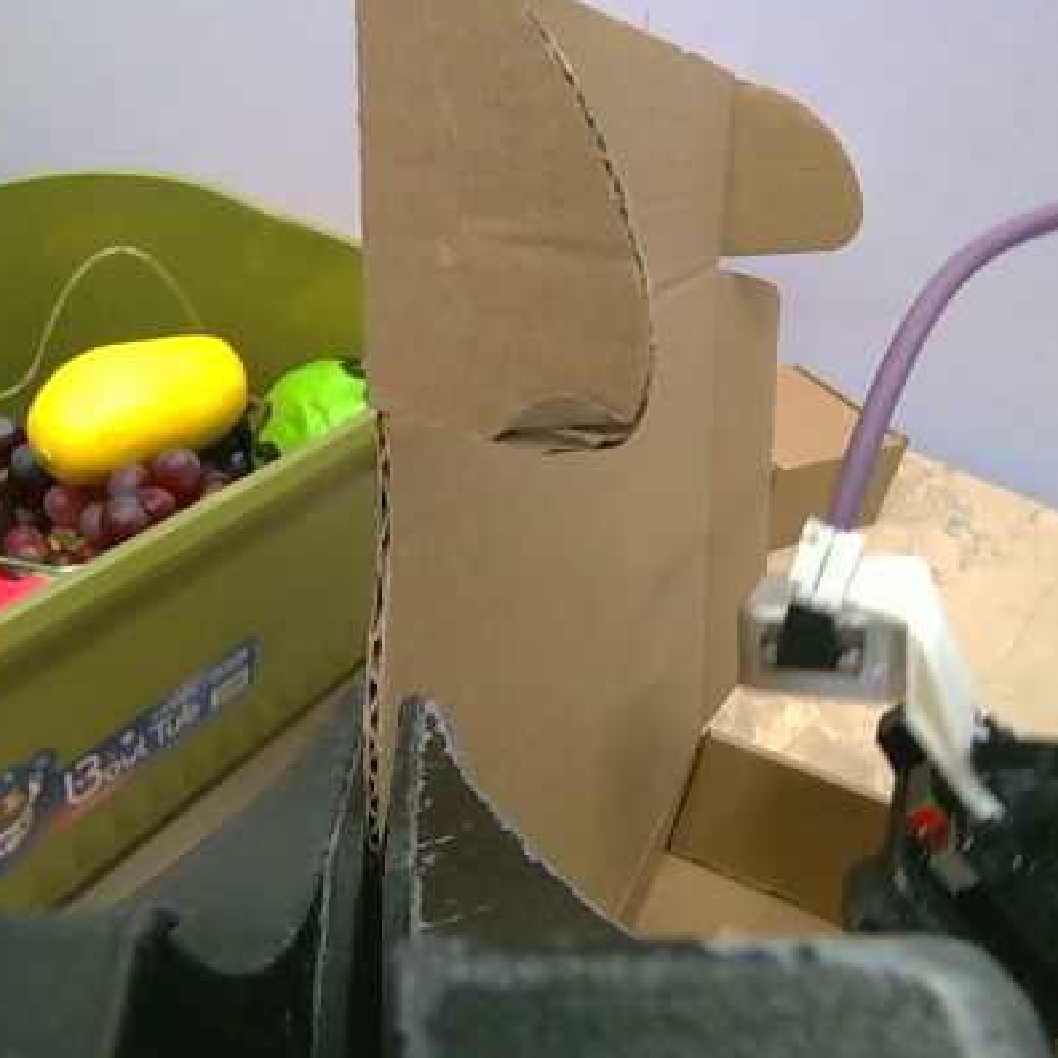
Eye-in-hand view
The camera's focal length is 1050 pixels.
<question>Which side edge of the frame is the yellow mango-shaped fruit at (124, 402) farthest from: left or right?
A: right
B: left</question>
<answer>A</answer>
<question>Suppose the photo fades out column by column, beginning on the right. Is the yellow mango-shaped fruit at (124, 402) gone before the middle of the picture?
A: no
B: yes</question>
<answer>A</answer>
